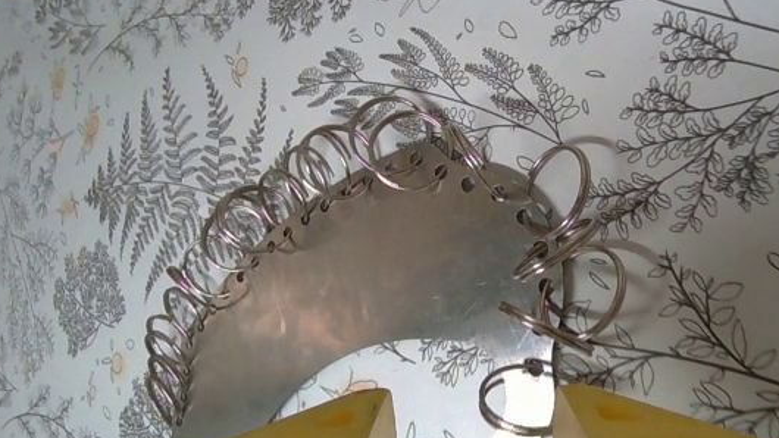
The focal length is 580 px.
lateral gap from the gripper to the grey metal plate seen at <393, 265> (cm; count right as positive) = -2.2
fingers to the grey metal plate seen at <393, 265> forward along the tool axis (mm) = 73
